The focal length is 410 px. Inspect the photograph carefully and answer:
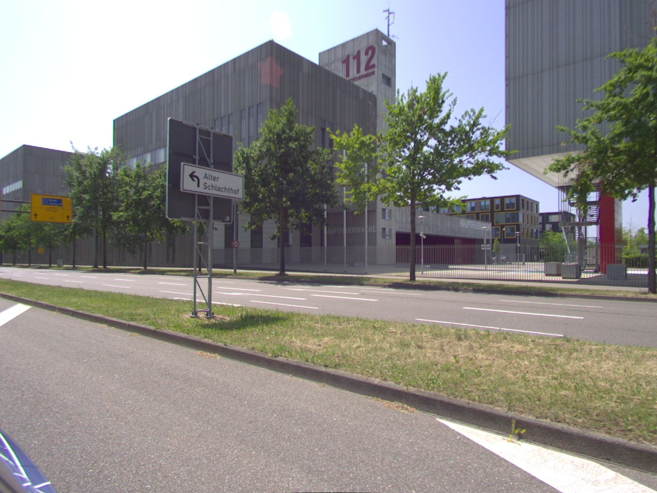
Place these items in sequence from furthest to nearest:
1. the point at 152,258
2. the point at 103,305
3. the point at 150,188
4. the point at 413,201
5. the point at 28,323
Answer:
the point at 152,258, the point at 150,188, the point at 413,201, the point at 103,305, the point at 28,323

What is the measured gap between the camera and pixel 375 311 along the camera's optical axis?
1081 cm

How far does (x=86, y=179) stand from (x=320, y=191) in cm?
3121

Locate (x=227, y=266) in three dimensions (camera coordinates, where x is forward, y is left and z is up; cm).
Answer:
(4360, 1066, -208)

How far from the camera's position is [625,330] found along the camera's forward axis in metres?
7.87

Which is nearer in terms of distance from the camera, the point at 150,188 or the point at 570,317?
the point at 570,317

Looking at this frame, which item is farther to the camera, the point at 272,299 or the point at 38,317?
the point at 272,299

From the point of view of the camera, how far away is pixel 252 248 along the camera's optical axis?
49316 mm

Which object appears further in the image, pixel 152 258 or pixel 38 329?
pixel 152 258

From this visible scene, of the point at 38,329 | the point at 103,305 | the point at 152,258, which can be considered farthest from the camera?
the point at 152,258

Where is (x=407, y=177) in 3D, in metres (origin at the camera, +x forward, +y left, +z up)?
(20.61, -3.98, 3.38)

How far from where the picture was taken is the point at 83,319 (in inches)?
355

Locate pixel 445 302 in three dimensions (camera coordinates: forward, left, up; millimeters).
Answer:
(13130, -3763, -1762)

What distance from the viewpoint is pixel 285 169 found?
28.4 m

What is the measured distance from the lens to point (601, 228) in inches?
1318

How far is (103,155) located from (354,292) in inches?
1582

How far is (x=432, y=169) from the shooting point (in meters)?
20.5

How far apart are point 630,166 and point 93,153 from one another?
49910 millimetres

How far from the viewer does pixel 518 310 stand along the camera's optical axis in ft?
36.7

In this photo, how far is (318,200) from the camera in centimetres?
2741

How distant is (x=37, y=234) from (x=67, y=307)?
63.2 meters

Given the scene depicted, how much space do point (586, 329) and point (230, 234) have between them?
139 feet

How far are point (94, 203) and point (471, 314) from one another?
44.5 metres
